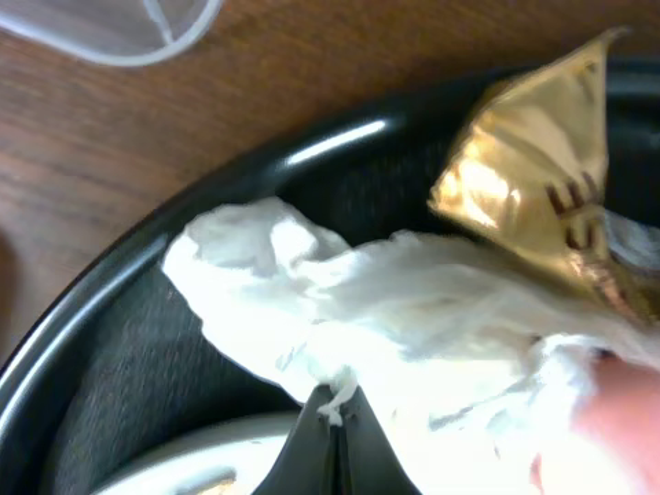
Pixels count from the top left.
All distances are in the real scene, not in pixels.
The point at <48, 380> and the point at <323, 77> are 109 mm apart.
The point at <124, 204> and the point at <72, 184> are 14 mm apart.
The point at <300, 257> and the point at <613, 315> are 76 mm apart.
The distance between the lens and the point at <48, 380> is 121 mm.
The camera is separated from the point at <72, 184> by 118 mm.
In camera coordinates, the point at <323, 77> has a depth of 115 mm.
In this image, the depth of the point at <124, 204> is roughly 121 mm.
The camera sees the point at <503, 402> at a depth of 104 mm.
